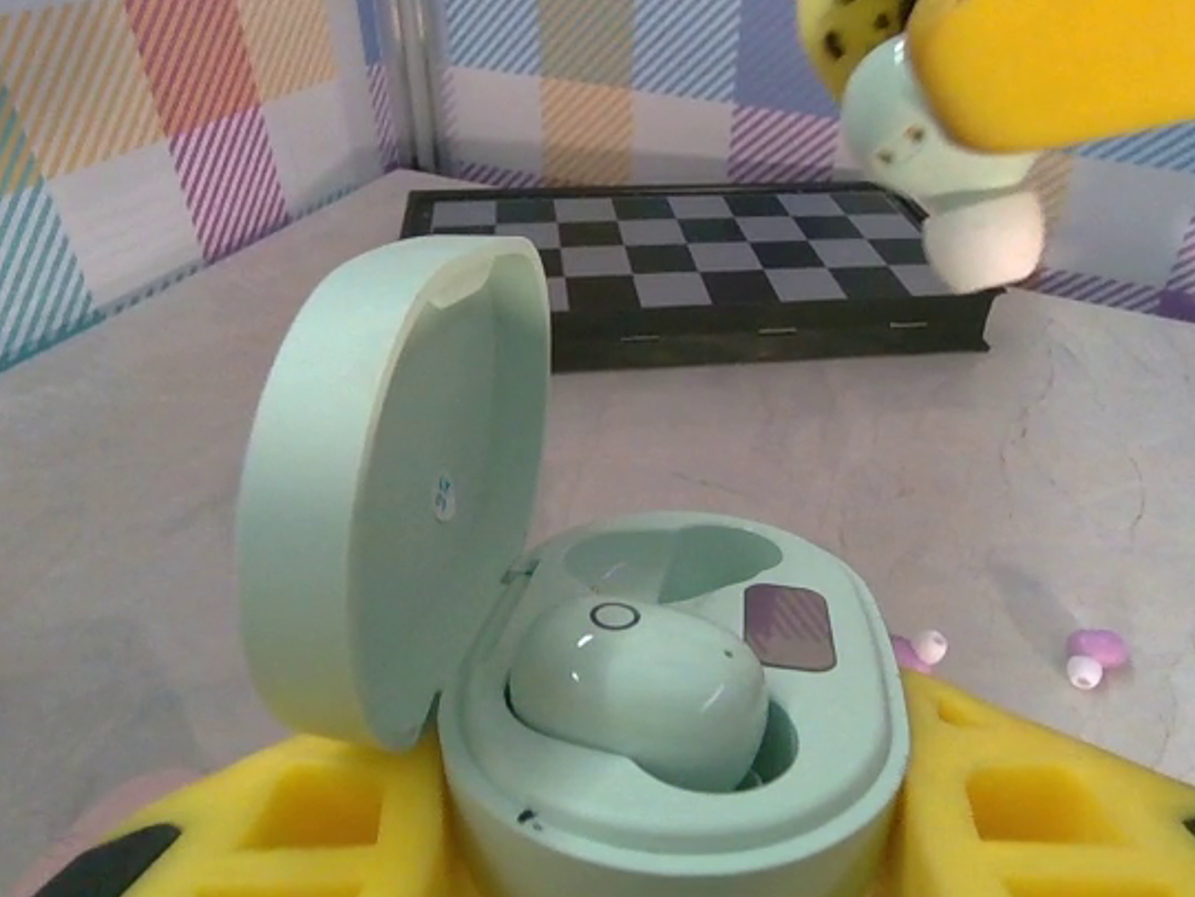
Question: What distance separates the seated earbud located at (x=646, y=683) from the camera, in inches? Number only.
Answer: 2.5

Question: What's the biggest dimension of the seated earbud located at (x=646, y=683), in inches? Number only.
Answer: 0.8

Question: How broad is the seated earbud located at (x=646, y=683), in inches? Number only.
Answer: 0.5

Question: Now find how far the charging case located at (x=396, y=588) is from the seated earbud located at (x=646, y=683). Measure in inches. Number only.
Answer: 0.8

